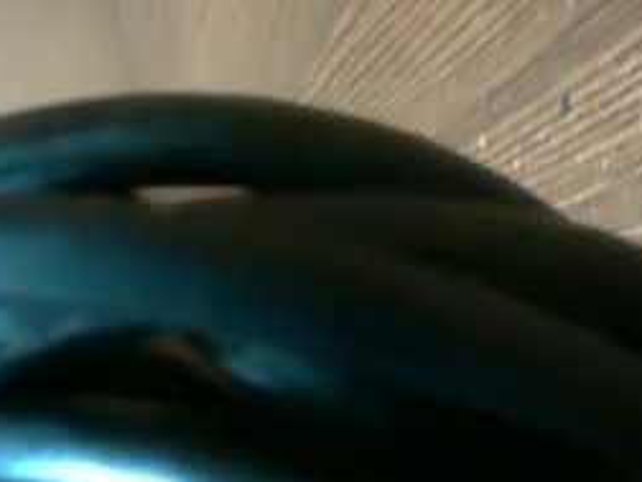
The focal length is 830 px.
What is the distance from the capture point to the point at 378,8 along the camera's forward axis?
315 mm

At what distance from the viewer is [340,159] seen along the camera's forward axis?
7.3cm

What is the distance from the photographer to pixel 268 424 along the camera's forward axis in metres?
0.063

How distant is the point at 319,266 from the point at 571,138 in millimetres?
175

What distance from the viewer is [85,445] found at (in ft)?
0.213

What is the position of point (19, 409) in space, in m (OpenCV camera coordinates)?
(-0.023, 0.013, 0.068)

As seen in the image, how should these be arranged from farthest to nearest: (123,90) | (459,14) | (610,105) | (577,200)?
(123,90)
(459,14)
(577,200)
(610,105)

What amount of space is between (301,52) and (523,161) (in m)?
0.194

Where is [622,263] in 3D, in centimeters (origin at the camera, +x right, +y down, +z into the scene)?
(2.5, 0.2, 6.6)

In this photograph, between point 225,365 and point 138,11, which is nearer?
point 225,365

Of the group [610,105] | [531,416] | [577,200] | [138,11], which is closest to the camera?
[531,416]

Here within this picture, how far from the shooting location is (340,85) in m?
0.369

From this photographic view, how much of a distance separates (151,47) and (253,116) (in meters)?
0.781

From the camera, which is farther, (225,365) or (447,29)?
(447,29)

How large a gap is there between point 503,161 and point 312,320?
0.674ft

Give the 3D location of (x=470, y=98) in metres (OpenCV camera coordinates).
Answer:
(0.049, -0.046, 0.264)

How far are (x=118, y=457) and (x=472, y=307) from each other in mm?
28

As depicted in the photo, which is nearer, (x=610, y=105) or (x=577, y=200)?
(x=610, y=105)

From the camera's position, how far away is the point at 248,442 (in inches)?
2.44

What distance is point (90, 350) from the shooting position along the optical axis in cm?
6.5

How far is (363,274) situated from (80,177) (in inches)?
1.12

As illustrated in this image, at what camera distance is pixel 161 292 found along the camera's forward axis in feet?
0.195

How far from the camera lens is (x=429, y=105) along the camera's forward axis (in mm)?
292
